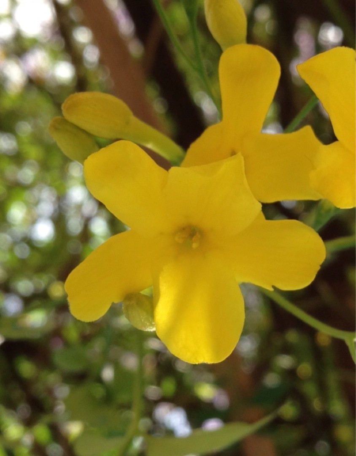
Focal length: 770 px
Q1. Width of the yellow bud at column 117, row 123 please. I need it in cm. Use a full sentence.
A1. The real width of the yellow bud at column 117, row 123 is roughly 0.6 centimeters.

Q2. What length does the yellow bud at column 117, row 123 have? I need it in cm. Use a full sentence.
A2. The object referred to as the yellow bud at column 117, row 123 is roughly 2.1 centimeters long.

Q3. How far from the flower center at column 188, row 237 is the yellow bud at column 117, row 123? I need it in cm. Use a full sentence.
A3. A straight line from the yellow bud at column 117, row 123 to the flower center at column 188, row 237 would be 2.5 centimeters long.

